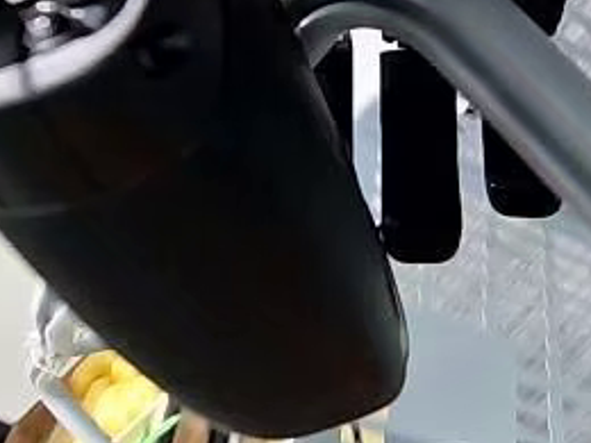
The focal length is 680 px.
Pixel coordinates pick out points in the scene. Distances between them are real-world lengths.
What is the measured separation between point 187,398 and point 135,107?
0.146 ft

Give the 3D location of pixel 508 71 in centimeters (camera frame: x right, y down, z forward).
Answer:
(2.4, -1.7, 7.5)

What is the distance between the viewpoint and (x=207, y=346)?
0.076m

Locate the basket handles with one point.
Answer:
(548, 114)

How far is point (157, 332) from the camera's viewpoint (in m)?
0.073

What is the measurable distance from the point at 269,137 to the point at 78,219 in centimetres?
1.7

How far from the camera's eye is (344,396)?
94mm

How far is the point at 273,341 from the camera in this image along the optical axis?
0.260 feet

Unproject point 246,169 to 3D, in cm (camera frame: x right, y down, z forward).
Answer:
(-0.4, -0.5, 6.1)

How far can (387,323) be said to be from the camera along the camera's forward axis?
0.300 feet

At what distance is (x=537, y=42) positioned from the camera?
0.245 ft

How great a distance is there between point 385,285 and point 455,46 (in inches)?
1.23

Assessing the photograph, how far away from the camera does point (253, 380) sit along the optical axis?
84 millimetres

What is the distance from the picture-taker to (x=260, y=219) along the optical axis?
0.065 metres
